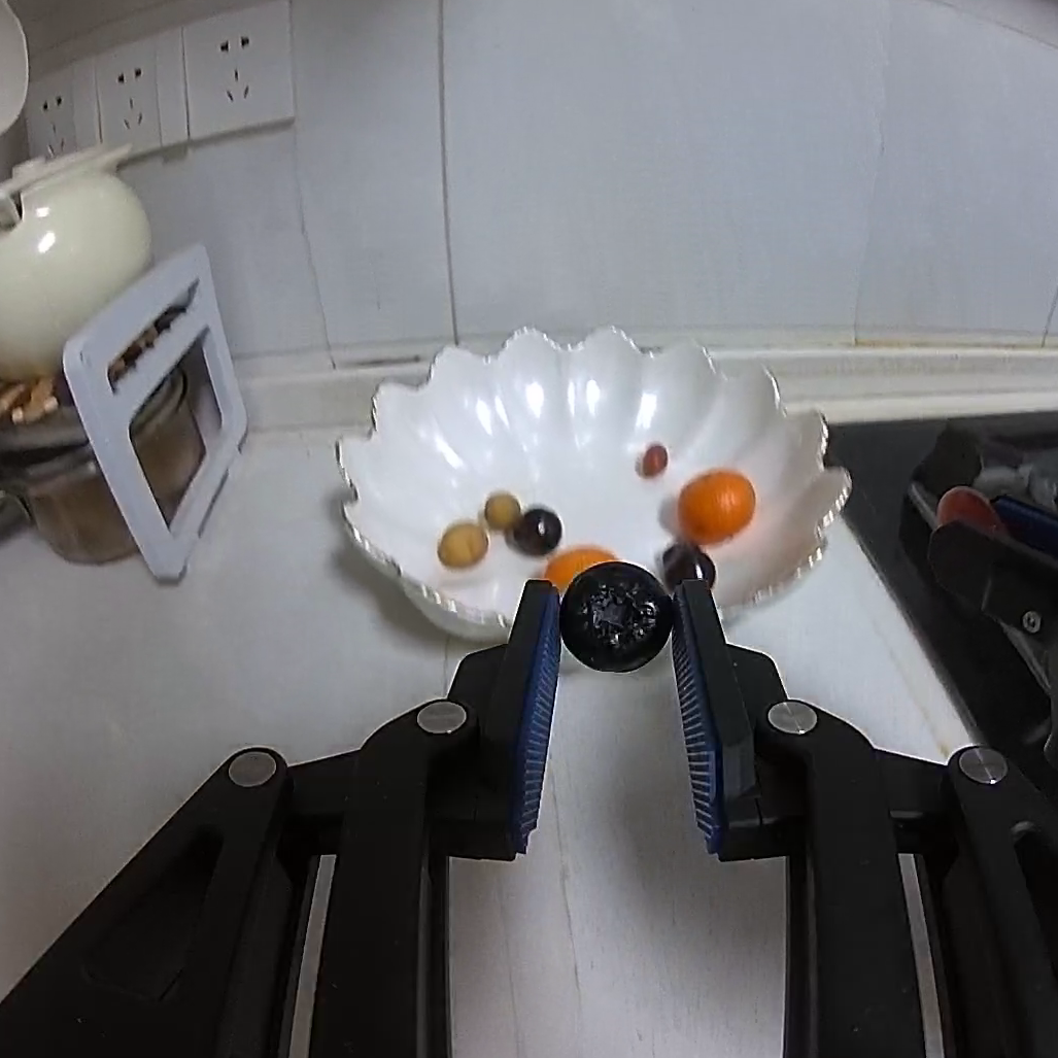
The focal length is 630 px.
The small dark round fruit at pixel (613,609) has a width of 22 mm.
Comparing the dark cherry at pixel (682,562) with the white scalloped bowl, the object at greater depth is the white scalloped bowl.
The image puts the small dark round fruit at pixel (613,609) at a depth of 118 mm.
